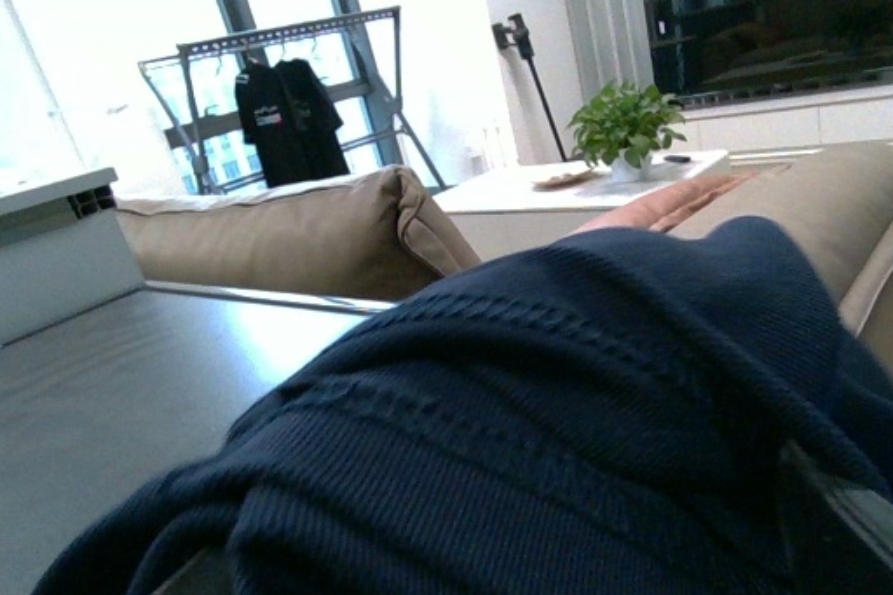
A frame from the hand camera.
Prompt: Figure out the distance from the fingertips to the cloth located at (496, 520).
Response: Around 2.8 centimeters, I'd say.

